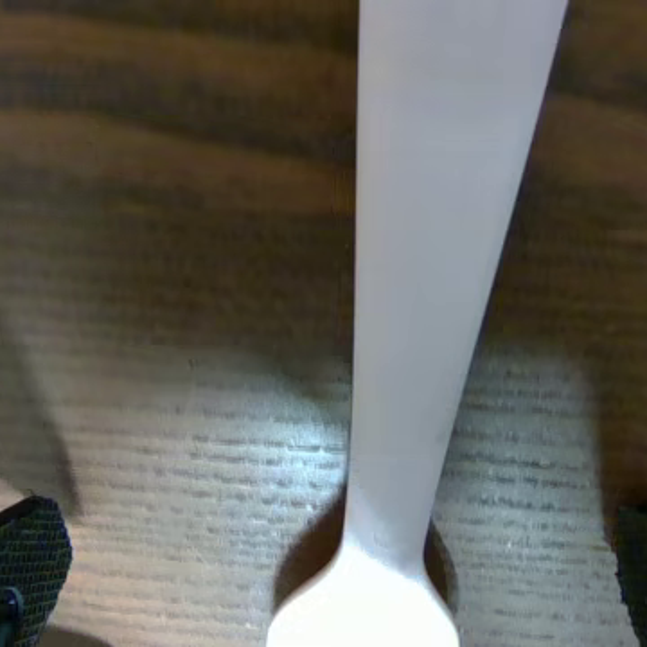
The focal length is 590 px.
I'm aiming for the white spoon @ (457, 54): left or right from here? Right
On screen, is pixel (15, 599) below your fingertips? Yes
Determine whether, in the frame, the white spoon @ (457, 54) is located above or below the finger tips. Above
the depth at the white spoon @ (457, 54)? About 68mm
